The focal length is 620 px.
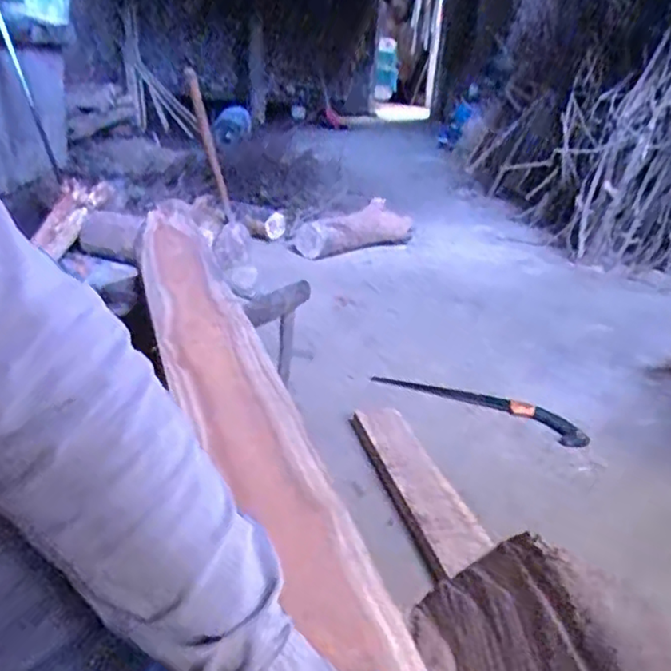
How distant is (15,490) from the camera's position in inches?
12.84

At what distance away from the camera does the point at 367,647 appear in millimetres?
447

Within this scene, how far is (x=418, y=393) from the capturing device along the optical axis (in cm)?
156.1

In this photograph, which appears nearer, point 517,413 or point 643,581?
point 643,581

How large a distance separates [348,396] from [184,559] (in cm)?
119.6

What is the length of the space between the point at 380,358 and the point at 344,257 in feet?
2.906

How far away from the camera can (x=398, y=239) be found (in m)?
2.614

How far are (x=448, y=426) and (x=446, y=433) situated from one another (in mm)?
20

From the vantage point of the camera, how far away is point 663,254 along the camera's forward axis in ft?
8.532

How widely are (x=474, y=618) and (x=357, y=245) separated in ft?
6.782

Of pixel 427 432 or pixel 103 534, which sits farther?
pixel 427 432

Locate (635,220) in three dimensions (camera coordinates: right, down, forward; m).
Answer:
(1.202, -0.462, 2.494)

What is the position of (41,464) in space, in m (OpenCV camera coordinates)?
(-0.151, 0.067, 0.321)

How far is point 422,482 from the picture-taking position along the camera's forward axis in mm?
1190

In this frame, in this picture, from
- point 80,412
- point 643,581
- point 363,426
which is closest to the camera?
point 80,412

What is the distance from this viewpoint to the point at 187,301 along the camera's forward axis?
933 millimetres

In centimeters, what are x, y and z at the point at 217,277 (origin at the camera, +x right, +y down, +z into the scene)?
(-20.5, -10.1, 108.5)

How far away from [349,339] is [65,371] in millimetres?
1479

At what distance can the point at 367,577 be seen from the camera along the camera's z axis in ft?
1.662

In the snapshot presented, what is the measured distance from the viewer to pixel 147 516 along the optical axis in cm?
33.3

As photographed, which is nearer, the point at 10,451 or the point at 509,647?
the point at 10,451

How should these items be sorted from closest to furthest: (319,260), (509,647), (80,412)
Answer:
(80,412) < (509,647) < (319,260)

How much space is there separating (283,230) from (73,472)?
230.1 cm
